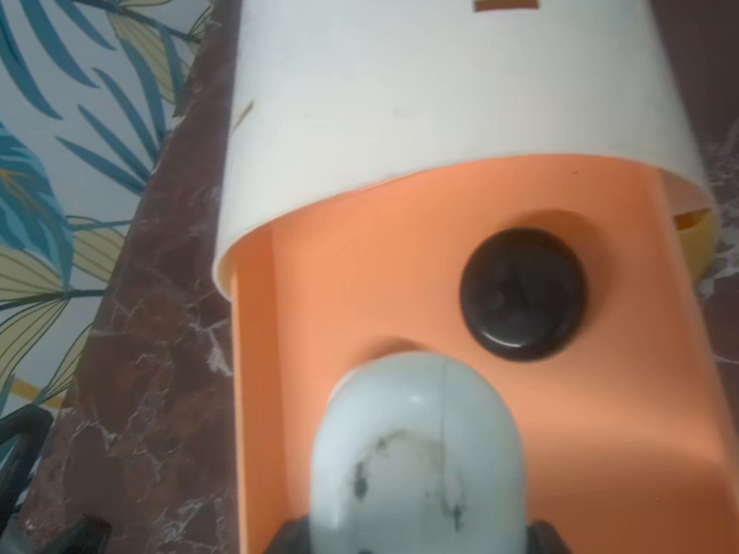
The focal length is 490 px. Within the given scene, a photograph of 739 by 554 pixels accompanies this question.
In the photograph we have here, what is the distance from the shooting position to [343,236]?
0.242 meters

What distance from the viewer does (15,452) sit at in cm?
29.0

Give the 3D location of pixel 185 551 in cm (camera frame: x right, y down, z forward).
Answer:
(-17.0, 24.0, 48.0)

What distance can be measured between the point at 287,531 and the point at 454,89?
122 millimetres

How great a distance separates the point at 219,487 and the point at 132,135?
473mm

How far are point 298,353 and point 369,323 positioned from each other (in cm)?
4.0

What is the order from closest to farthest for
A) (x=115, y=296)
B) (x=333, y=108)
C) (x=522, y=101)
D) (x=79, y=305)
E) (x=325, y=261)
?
(x=522, y=101)
(x=333, y=108)
(x=325, y=261)
(x=115, y=296)
(x=79, y=305)

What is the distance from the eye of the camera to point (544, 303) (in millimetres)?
172

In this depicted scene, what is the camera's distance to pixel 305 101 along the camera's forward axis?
17.9 centimetres

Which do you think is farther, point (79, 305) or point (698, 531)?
point (79, 305)

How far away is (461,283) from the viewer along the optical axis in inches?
7.53

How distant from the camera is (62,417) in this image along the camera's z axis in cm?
62.5

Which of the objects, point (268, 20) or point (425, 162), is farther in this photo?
point (268, 20)

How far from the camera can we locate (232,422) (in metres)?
0.490

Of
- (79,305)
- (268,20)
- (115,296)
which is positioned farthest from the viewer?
(79,305)

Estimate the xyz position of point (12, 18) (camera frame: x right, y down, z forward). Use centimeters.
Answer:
(-39.7, -27.1, 57.9)

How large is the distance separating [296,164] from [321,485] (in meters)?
0.110

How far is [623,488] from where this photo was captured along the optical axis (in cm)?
16.9

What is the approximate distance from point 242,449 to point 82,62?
2.006ft

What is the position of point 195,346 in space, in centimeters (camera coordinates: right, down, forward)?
(-18.4, 6.9, 54.3)

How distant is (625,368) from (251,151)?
0.163 metres

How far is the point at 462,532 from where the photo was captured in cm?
8.1
